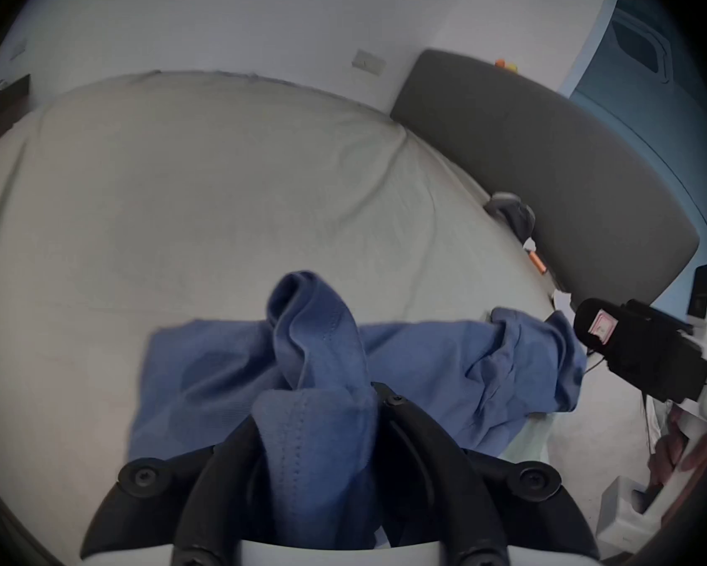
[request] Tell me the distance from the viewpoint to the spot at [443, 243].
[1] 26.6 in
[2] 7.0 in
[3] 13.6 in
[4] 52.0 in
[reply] 3
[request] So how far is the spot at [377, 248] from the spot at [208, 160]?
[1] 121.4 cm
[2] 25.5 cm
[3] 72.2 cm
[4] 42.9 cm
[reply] 2
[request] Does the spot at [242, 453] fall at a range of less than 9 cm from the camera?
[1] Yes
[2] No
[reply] 1
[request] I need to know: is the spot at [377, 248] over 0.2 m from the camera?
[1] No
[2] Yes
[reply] 2
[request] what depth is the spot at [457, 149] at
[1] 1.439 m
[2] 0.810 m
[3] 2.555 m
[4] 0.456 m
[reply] 2
